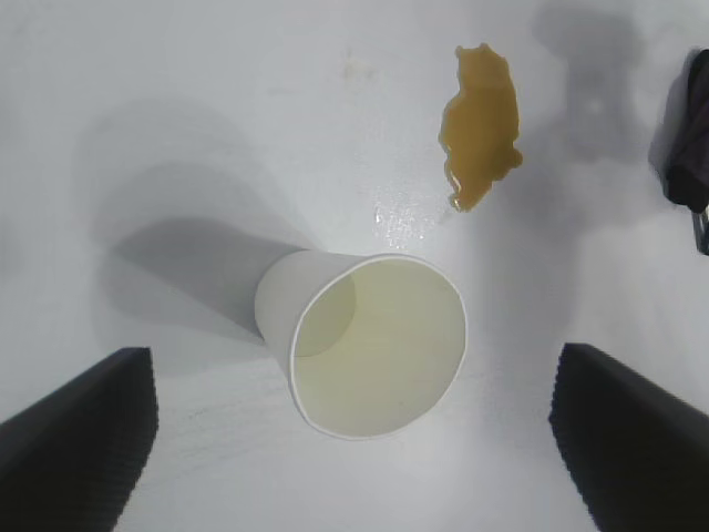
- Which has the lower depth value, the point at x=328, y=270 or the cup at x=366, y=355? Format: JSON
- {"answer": "point at x=328, y=270"}
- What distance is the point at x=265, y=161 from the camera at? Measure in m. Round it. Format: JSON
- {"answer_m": 0.25}
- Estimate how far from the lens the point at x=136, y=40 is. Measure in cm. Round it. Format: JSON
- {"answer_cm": 22}
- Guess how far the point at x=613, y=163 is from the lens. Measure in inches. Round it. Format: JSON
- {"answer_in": 13}
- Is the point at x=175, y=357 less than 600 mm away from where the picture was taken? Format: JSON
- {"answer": true}
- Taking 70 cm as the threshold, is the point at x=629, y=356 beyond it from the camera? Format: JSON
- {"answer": false}
